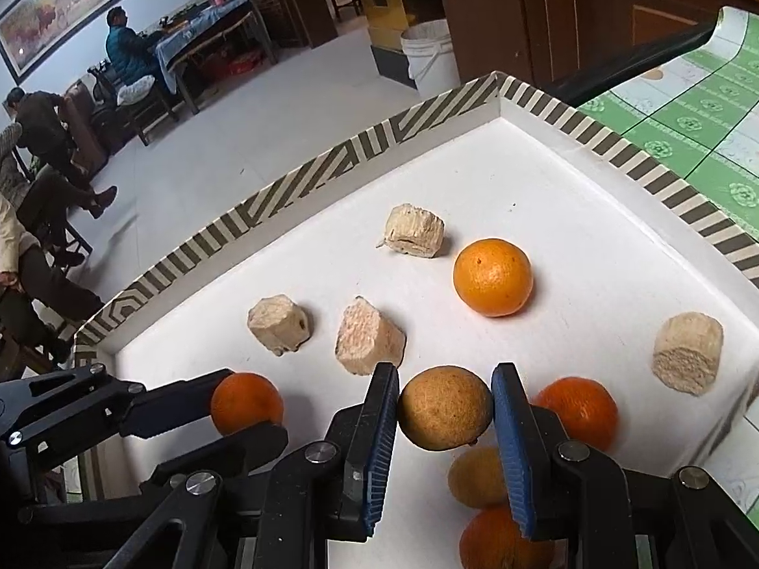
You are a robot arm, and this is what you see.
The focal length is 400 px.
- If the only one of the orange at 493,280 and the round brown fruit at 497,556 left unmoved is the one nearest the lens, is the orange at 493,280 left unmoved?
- No
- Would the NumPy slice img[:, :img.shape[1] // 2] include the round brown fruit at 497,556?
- No
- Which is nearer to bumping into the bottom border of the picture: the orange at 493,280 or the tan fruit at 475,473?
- The tan fruit
